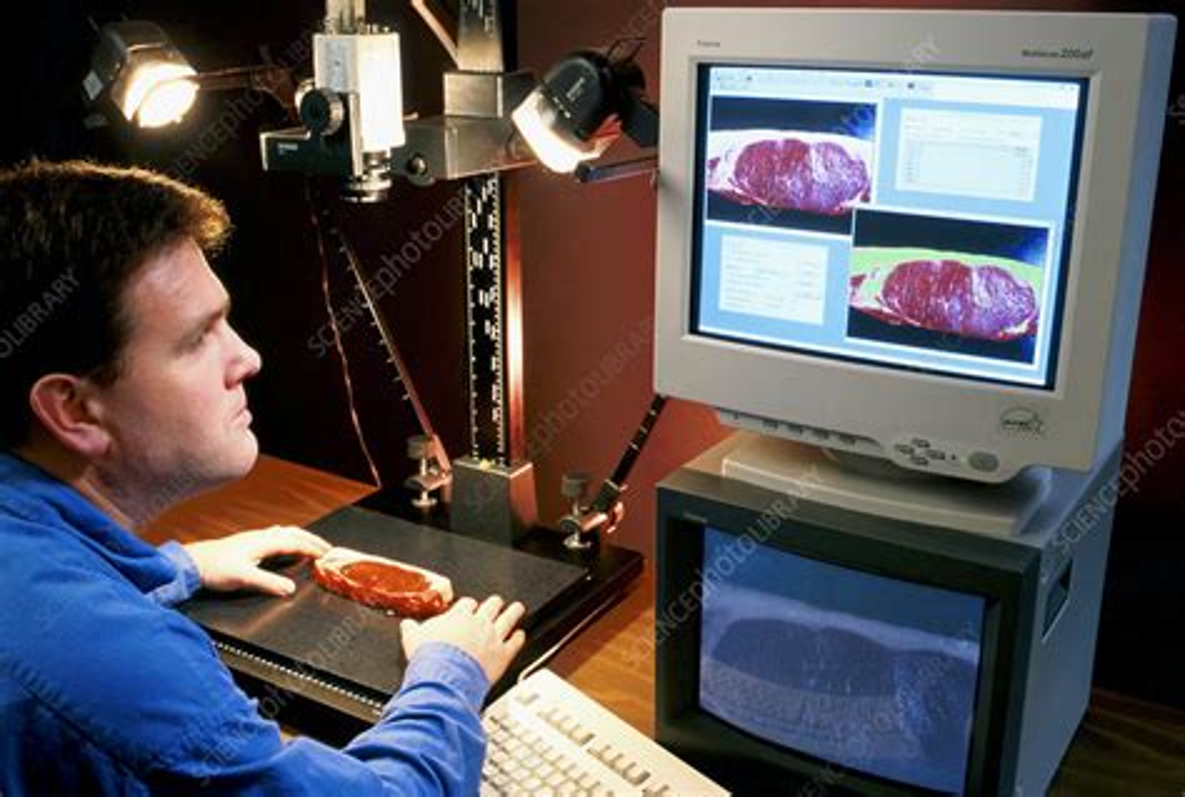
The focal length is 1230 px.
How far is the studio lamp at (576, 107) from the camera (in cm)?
135.4
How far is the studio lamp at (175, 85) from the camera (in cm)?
164.1
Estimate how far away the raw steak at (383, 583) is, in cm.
154.7
